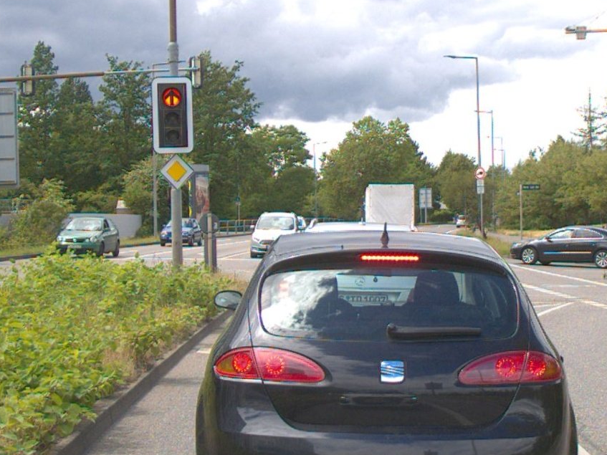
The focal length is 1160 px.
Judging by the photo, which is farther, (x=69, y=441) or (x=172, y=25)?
(x=172, y=25)

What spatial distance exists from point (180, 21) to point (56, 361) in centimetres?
1169

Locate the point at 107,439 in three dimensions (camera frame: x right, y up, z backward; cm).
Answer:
(-135, -140, -809)

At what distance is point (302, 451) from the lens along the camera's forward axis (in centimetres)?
469

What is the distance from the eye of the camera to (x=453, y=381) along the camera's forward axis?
4771 millimetres

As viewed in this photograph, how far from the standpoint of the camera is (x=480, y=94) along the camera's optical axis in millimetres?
66188

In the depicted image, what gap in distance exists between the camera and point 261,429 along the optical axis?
4896 mm

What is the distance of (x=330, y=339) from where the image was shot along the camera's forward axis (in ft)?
16.0

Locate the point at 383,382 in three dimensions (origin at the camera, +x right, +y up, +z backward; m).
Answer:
(0.33, -0.61, -4.77)

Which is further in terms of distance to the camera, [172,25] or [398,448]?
[172,25]

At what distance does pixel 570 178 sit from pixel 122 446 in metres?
73.2

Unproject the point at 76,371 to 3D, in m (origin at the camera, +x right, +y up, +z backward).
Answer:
(-1.57, -0.95, -8.10)

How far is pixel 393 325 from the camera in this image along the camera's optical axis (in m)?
5.39

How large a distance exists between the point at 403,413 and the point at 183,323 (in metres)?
8.88

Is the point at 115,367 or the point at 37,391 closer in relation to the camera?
the point at 37,391

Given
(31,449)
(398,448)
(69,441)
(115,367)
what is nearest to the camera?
(398,448)

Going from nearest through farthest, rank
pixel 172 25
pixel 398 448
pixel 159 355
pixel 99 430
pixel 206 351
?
pixel 398 448 < pixel 99 430 < pixel 159 355 < pixel 206 351 < pixel 172 25

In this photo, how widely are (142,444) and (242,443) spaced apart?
3264mm

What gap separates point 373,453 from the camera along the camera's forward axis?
4701 mm

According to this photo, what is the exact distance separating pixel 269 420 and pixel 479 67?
207 ft

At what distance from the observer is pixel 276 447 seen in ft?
15.8

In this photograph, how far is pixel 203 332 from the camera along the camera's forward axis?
1463 centimetres

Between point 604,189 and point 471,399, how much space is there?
66987mm
